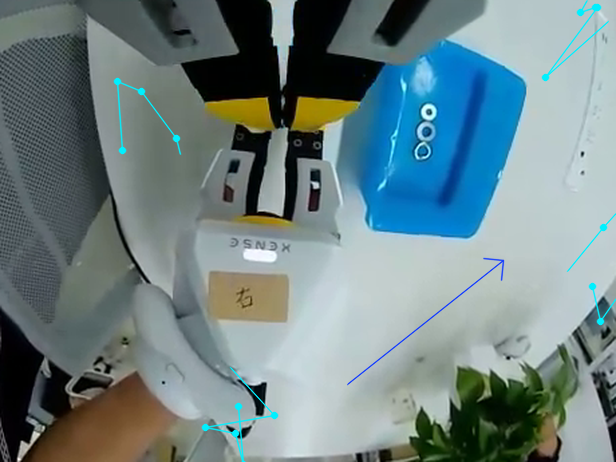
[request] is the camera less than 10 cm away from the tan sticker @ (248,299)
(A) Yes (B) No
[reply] (A)
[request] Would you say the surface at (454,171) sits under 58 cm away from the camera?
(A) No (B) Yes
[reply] (B)
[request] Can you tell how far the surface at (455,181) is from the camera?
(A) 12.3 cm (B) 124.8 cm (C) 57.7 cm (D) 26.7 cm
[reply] (D)
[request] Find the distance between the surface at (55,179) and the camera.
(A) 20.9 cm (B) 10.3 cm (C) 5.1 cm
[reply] (A)
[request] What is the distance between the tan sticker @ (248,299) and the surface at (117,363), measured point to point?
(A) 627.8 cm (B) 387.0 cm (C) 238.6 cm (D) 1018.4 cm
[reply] (C)
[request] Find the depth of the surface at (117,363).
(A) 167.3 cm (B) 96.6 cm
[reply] (A)
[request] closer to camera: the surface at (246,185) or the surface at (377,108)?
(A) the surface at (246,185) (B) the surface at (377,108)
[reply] (A)
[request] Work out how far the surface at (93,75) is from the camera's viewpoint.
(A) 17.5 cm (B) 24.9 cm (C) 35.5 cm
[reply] (A)
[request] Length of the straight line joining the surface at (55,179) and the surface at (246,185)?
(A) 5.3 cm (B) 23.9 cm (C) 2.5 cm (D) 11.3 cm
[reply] (B)
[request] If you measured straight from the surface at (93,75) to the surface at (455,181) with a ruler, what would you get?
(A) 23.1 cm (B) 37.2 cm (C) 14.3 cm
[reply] (B)
